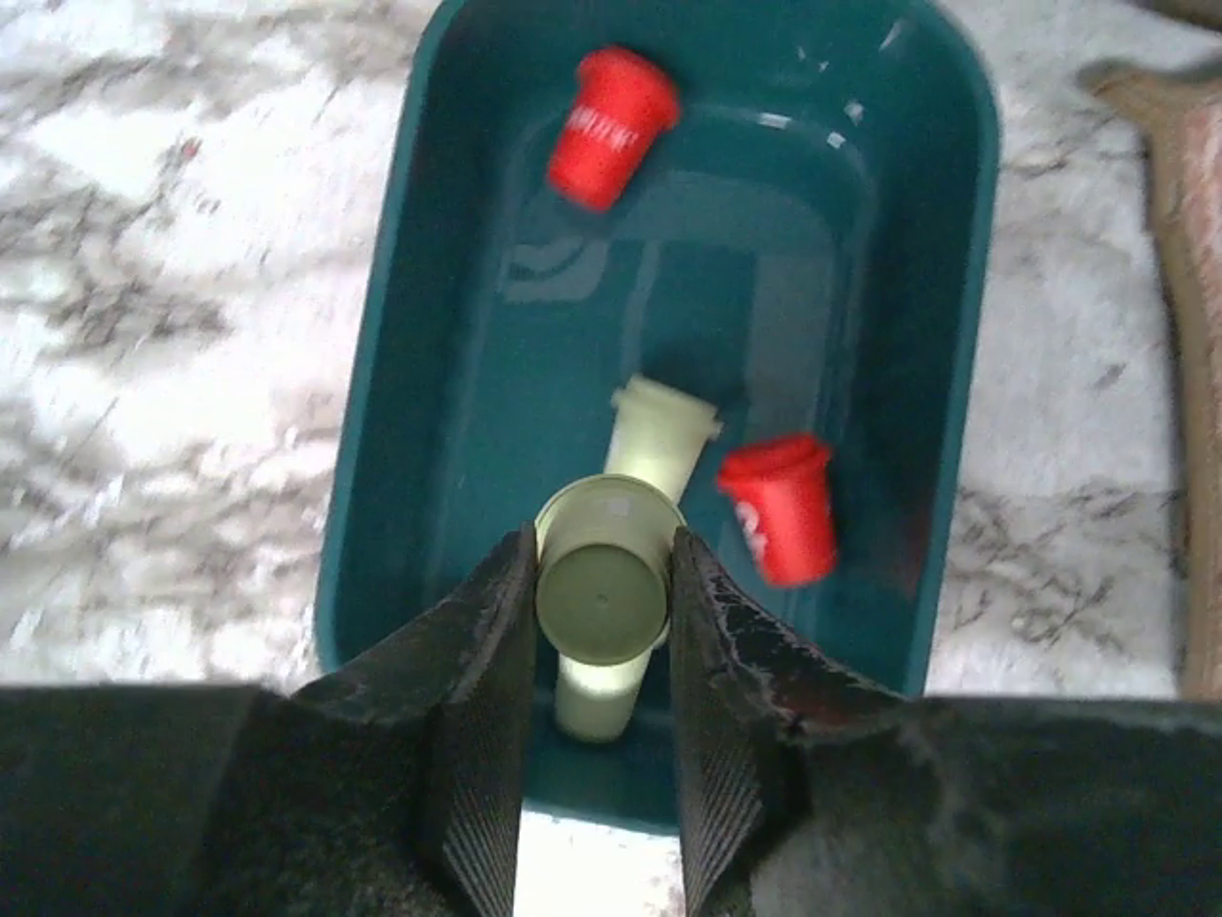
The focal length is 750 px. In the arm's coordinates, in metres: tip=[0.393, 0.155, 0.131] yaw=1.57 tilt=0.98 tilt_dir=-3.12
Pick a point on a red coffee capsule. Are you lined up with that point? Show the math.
Red coffee capsule: pixel (625, 106)
Going straight down, the gripper lands at: (586, 553)
Gap right in the picture ≈ 0.006 m
Gap up in the picture ≈ 0.139 m
Picture right, in the arm's axes = (cos(yaw), sin(yaw)) = (cos(1.57), sin(1.57)) = (0.001, 1.000)
Picture up, in the arm's axes = (-sin(yaw), cos(yaw)) = (-1.000, 0.001)
Move = gap right × picture right + gap up × picture up = 0.006 × (0.001, 1.000) + 0.139 × (-1.000, 0.001) = (-0.139, 0.006) m
Goal = tip + move = (0.393, 0.155) + (-0.139, 0.006) = (0.254, 0.161) m
Distance to move = √((-0.139)² + 0.006²) = 0.139 m
Lined up (within 0.02 m)? 0.139 ≥ 0.02, so no
